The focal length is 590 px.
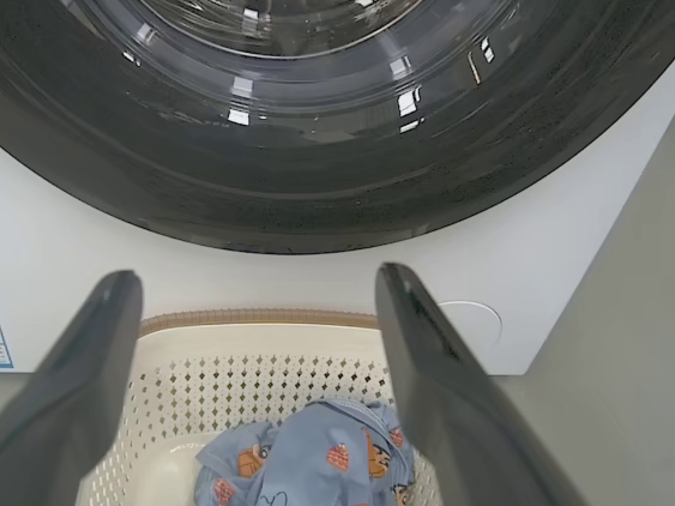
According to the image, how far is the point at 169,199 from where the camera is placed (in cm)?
38.0

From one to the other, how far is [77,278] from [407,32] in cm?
31.1

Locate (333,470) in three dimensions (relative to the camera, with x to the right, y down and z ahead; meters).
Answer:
(-0.004, 0.148, 0.426)

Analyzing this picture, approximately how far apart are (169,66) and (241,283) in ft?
0.634

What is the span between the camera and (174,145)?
1.192 ft

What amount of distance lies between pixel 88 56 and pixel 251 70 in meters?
0.108

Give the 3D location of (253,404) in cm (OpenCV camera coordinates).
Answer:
(-7.4, 13.3, 53.3)

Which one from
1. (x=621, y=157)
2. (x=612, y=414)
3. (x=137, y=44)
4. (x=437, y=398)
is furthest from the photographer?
(x=612, y=414)

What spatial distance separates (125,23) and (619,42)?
0.956 ft

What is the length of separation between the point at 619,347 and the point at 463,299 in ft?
0.892

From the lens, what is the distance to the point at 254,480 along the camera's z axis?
1.499ft

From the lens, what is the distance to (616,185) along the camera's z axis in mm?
474

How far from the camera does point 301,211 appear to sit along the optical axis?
15.64 inches

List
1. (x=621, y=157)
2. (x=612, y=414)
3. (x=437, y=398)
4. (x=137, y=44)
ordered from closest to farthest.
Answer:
(x=437, y=398) → (x=137, y=44) → (x=621, y=157) → (x=612, y=414)

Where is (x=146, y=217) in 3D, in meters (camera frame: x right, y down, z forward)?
(-0.127, -0.022, 0.386)

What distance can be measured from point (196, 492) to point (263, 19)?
0.366 metres

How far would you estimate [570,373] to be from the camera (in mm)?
673

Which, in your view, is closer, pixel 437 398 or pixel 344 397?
pixel 437 398

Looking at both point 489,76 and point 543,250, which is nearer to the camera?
point 489,76

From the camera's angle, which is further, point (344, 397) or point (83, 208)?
point (344, 397)

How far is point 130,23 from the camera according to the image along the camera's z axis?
0.342 m

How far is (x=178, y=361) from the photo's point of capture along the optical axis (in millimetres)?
486

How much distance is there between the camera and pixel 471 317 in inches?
22.14
